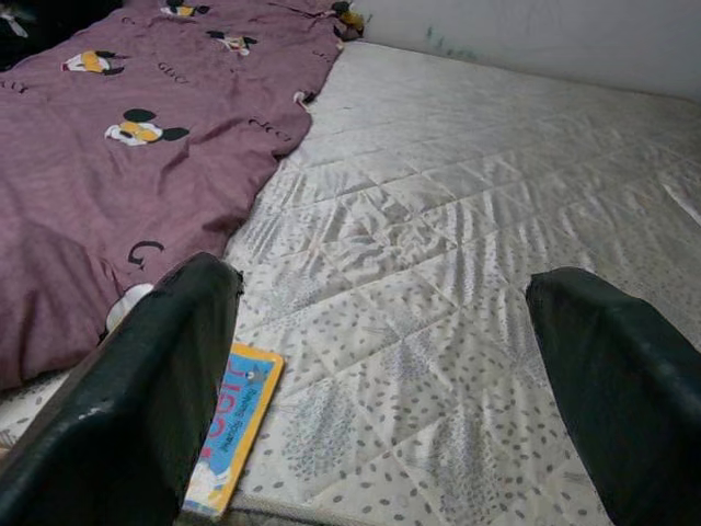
**How far back from the lens is the spot at pixel x=347, y=269? Reply in plain English.**
Roughly 24.2 in from the viewpoint.

**Say the depth of the spot at pixel x=29, y=388. Reply in plain English.**
Depth: 17.1 in.

**How much larger is the depth of the spot at pixel x=85, y=125 than that of the spot at pixel x=198, y=318? Reply in plain English.**
About 28.0 in further away.

**Does the camera see the spot at pixel x=437, y=232 from a shorter distance than the spot at pixel x=292, y=386? Write 1 for yes and 0 for no.**
0

**Tell me the distance from the viewpoint to the spot at pixel x=595, y=298. Reply in plain English.**
Approximately 3.1 in.

